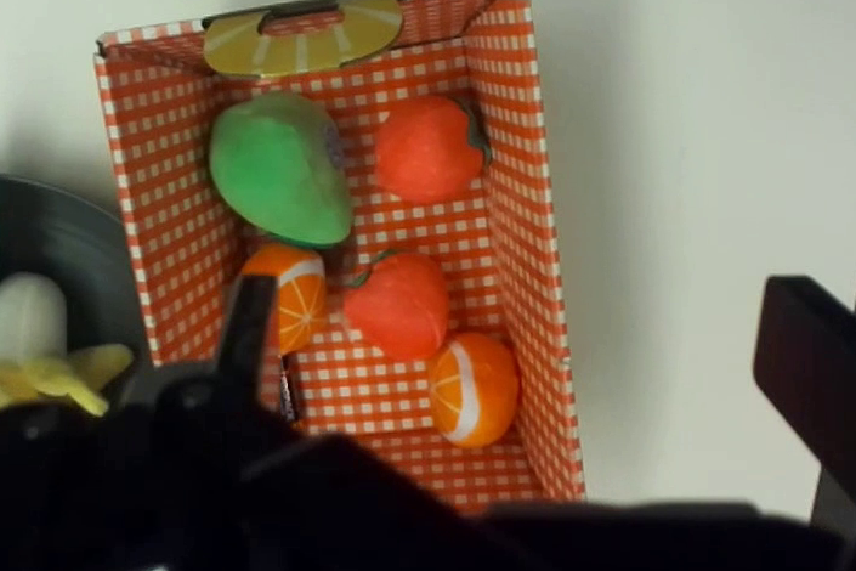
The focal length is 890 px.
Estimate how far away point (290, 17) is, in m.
0.36
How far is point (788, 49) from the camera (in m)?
0.44
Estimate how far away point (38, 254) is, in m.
0.49
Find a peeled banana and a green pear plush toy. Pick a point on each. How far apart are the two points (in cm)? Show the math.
Peeled banana: pixel (16, 348), depth ≈ 45.5 cm
Green pear plush toy: pixel (279, 168), depth ≈ 40.9 cm
Gap in the image plane ≈ 16.5 cm
Depth gap = 45.5 - 40.9 = 4.6 cm
Straight-line distance = √(gap in the image plane² + depth gap²) = √(16.5² + 4.6²) = 17.1 cm
